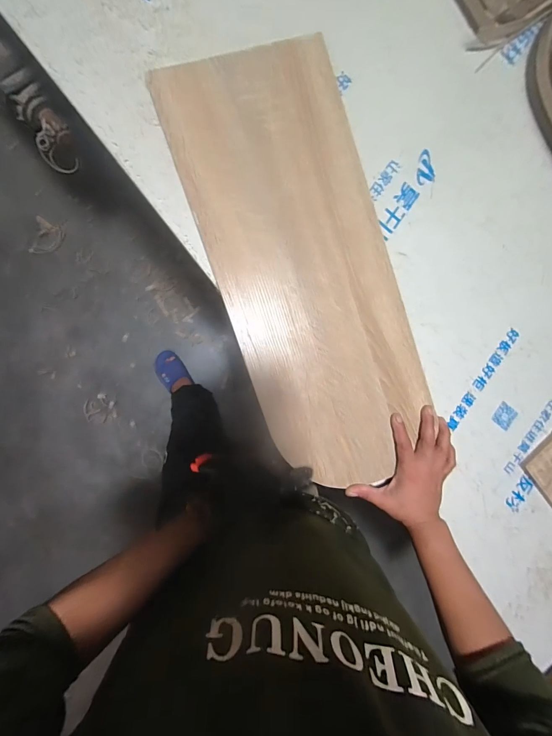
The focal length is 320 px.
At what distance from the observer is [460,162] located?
467 millimetres

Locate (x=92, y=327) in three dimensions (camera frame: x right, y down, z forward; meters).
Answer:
(-0.662, -0.148, 1.155)

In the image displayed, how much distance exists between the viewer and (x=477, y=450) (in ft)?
1.601

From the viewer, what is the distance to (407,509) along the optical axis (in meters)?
0.436

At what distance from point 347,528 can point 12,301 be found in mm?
1294

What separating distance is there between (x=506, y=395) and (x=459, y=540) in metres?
0.238

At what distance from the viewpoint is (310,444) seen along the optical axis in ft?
1.438

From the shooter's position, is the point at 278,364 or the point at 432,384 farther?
the point at 432,384

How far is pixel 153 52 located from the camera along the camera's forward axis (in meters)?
0.406

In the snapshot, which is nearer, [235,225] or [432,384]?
[235,225]

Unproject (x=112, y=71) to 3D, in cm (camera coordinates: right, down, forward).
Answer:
(-20.5, -37.1, 40.0)

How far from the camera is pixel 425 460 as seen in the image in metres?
0.443

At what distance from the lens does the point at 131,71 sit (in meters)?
0.403

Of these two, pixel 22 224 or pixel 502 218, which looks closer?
pixel 502 218

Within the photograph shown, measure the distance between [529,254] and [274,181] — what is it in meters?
0.401

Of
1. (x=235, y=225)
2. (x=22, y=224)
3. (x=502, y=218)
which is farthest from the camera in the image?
(x=22, y=224)

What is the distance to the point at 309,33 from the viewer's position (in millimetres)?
428

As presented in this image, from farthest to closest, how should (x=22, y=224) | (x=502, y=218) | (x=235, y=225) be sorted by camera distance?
(x=22, y=224) → (x=502, y=218) → (x=235, y=225)

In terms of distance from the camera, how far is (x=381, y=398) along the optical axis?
44.8cm

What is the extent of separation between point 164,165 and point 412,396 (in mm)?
457

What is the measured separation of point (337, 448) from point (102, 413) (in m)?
1.021

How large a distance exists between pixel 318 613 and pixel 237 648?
0.204 feet

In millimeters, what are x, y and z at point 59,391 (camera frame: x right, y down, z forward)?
(-768, 84, 1137)
